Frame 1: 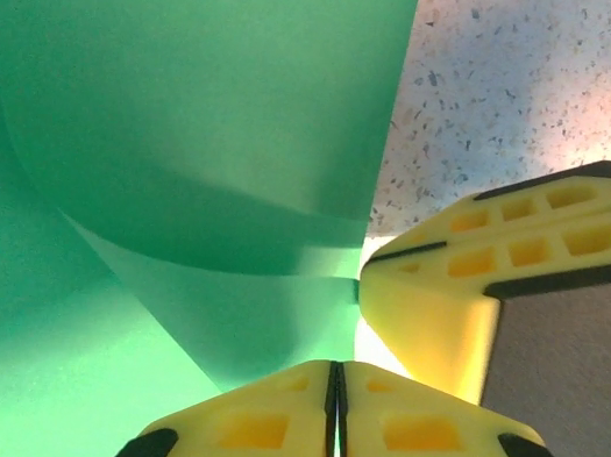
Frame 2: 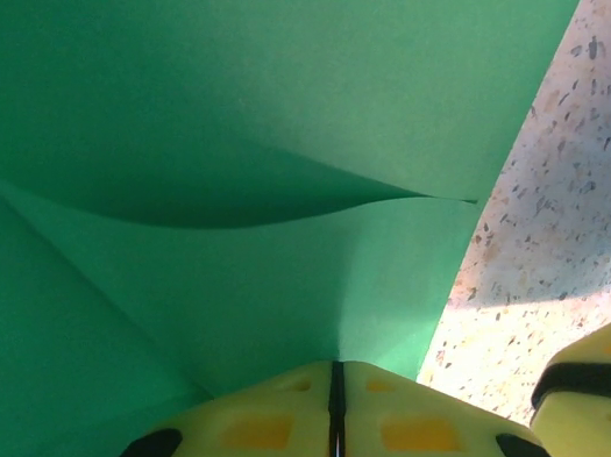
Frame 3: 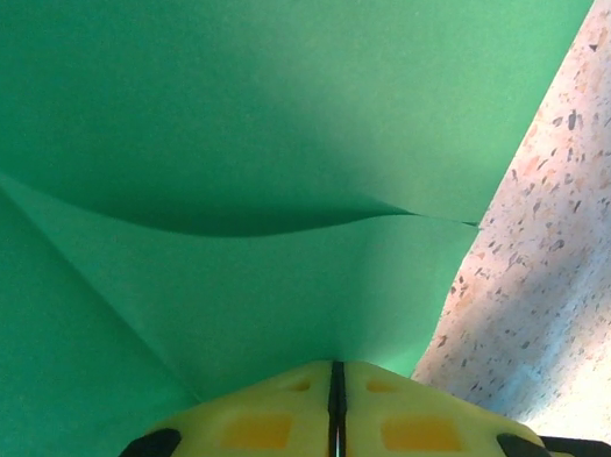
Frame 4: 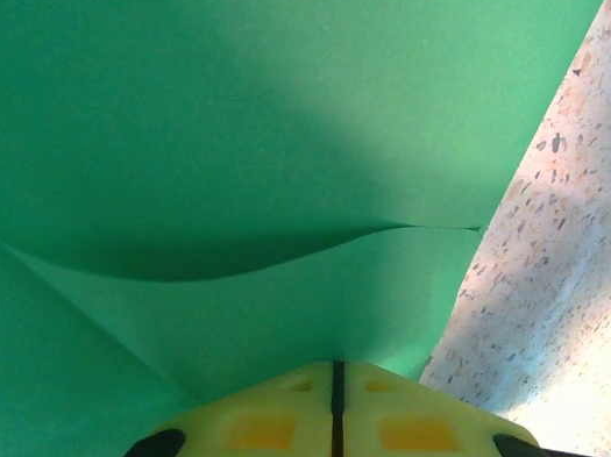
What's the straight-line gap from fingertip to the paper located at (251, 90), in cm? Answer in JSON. {"result_cm": 6.2}
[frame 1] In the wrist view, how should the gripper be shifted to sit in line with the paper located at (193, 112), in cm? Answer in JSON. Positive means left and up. {"left_cm": 3.4, "up_cm": 4.7}
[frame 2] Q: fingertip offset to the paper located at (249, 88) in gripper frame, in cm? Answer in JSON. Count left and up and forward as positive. {"left_cm": 1.2, "up_cm": 6.0, "forward_cm": -0.5}
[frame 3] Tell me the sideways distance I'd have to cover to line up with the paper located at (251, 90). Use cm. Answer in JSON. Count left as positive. {"left_cm": 1.1}
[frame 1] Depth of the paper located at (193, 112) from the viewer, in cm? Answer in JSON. {"result_cm": 10.4}
